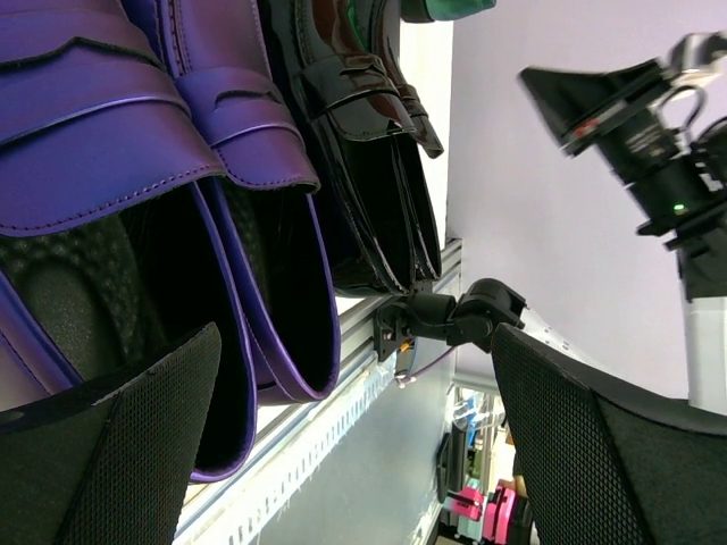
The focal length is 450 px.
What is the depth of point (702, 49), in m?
0.407
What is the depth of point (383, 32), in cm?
35.4
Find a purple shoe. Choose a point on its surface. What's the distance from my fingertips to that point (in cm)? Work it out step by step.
Where the fingertips would meet: at (354, 329), depth ≈ 14.9 cm
Purple shoe: at (210, 44), depth ≈ 19.2 cm
Ahead = object depth − fingertip depth = 19.2 − 14.9 = 4.3 cm
Right of the fingertips ≈ -6.3 cm
Down from the fingertips ≈ -11.8 cm
Total distance = √(ahead² + right² + down²) = √(4.3² + (-6.3)² + (-11.8)²) = 14.1 cm
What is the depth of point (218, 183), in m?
0.185
